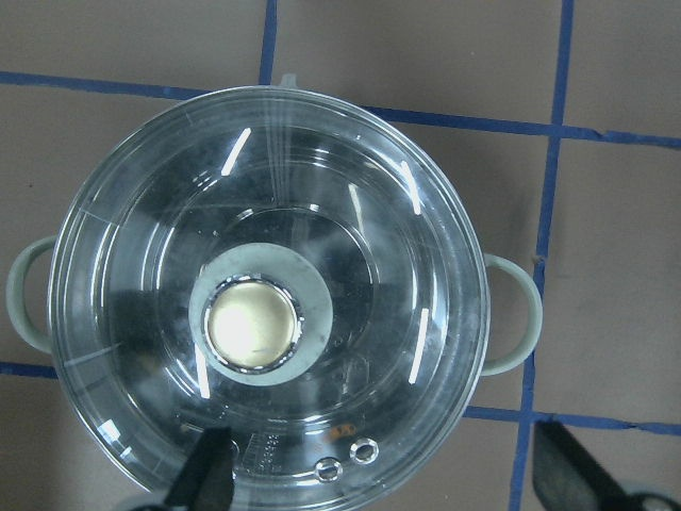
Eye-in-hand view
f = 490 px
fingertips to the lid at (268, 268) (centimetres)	10.5
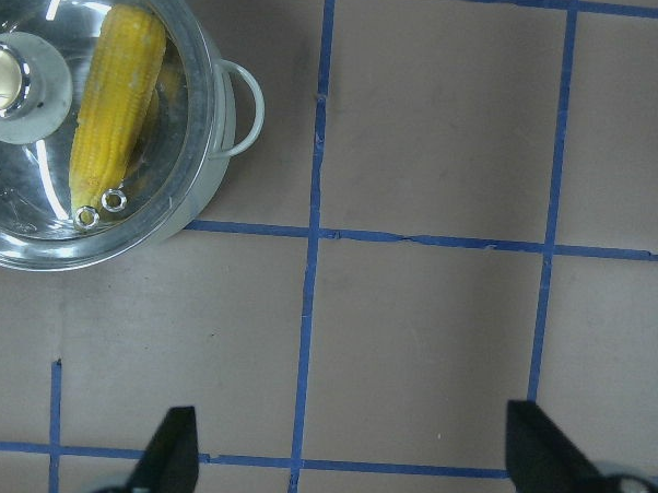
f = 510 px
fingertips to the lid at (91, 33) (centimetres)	41.7
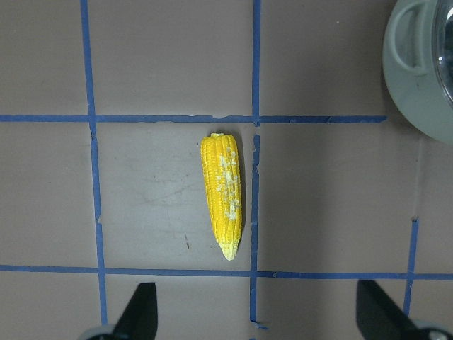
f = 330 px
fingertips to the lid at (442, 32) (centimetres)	33.3
